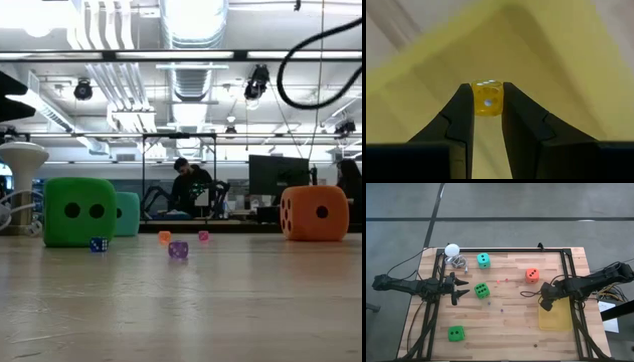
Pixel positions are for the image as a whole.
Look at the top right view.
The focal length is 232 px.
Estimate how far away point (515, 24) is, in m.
0.169
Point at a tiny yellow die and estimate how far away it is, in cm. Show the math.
Position in the image: (486, 98)
Edges: (487, 80), (487, 116)
Size in the image = 116 − 80 = 36 px
Actual size ≈ 1.6 cm
Distance from the camera = focal length × actual size / size in the image = 232 × 1.6 / 36 = 10.3 cm
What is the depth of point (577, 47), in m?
0.169
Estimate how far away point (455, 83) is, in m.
0.175
